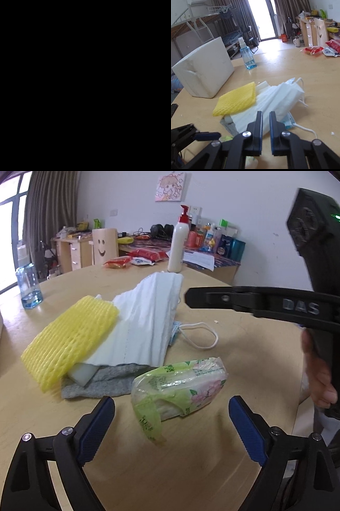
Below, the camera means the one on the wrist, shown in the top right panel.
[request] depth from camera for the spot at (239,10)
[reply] It's roughly 113.0 inches from the lens.
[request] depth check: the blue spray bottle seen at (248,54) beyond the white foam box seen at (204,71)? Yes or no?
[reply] yes
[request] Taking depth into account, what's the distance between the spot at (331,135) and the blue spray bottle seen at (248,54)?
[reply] It comes to 13.9 inches.
